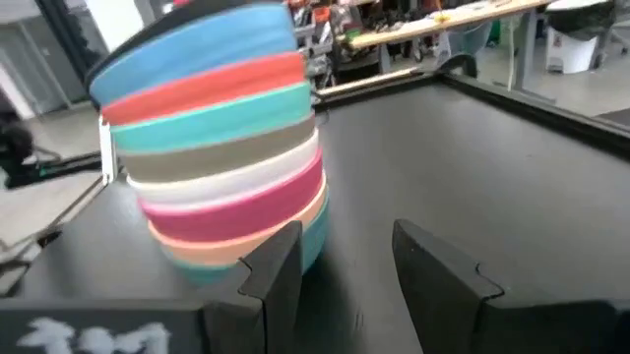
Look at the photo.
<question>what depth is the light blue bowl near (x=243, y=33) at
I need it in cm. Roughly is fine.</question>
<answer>Around 17 centimetres.</answer>
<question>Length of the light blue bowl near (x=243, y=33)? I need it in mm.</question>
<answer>I'd put the light blue bowl near (x=243, y=33) at 120 millimetres.</answer>
